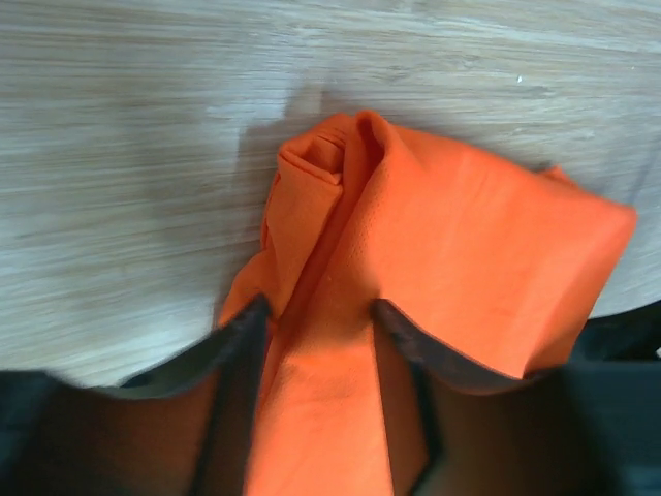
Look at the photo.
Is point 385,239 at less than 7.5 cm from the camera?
nope
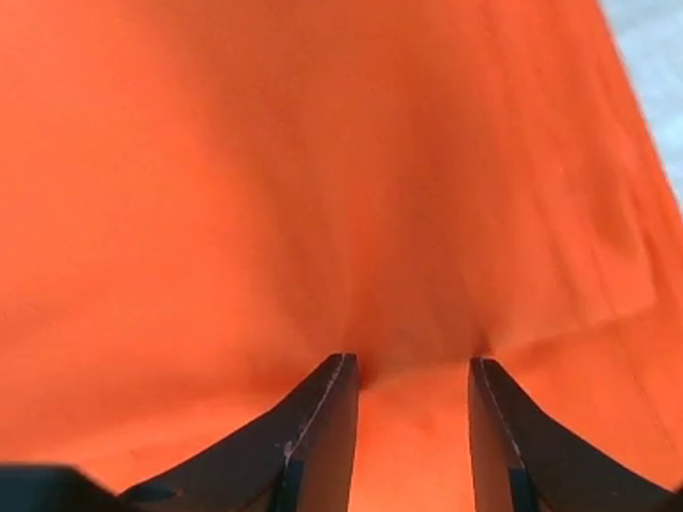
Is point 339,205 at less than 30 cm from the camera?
yep
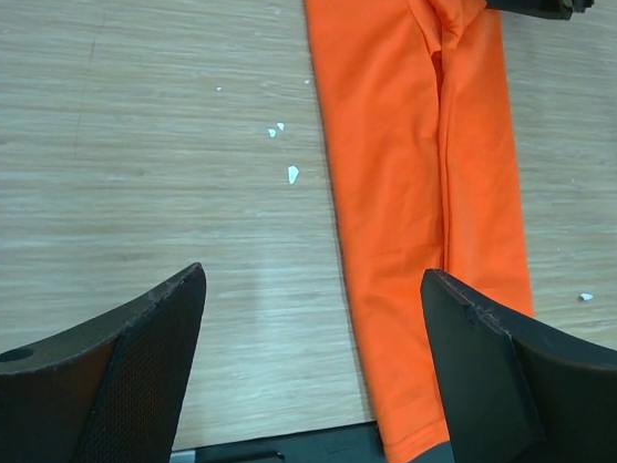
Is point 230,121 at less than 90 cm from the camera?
yep
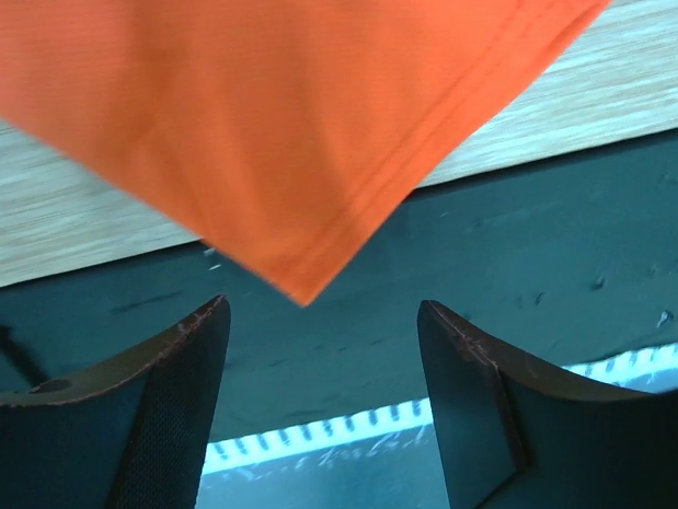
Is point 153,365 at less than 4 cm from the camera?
nope
